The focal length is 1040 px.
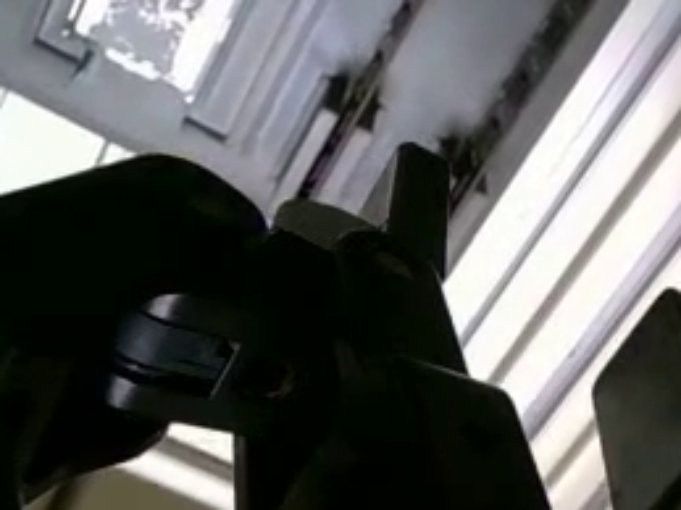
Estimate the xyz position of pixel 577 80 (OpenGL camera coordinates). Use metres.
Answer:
(0.067, 0.049, -0.289)

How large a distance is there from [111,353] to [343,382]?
2.1 centimetres

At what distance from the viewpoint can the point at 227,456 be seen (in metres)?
0.370

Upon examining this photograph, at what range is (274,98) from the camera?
0.970 ft

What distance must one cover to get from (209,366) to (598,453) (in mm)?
276

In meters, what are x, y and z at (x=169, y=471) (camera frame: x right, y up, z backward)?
(-0.059, -0.077, -0.373)

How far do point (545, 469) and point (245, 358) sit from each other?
10.77 inches

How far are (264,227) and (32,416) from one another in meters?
0.038

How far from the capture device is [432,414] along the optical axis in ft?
0.294

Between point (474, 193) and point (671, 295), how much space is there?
0.140 metres

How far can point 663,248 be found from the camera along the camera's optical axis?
0.315m

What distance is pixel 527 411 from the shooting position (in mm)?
348

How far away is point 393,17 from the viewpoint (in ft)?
0.932

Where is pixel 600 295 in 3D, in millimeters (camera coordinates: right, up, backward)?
(83, -13, -325)

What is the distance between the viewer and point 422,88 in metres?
0.292

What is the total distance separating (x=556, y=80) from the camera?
28.8 centimetres

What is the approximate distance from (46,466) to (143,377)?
1.3cm

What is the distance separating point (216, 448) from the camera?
0.371 m
